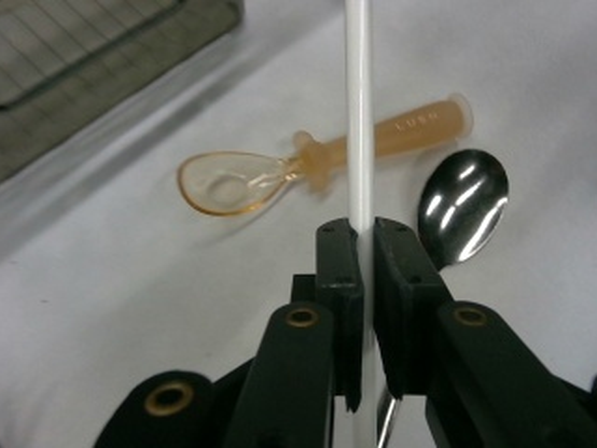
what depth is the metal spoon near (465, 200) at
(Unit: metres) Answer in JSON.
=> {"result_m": 0.16}
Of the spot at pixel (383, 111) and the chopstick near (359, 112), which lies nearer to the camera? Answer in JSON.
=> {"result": "chopstick near (359, 112)"}
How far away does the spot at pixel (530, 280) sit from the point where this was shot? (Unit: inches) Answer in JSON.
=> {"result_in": 7}
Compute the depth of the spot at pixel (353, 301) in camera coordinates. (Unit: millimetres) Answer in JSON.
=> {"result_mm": 73}
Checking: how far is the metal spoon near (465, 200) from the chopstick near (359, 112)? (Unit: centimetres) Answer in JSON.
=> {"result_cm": 8}
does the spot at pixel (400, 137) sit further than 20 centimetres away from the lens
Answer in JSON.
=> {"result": false}
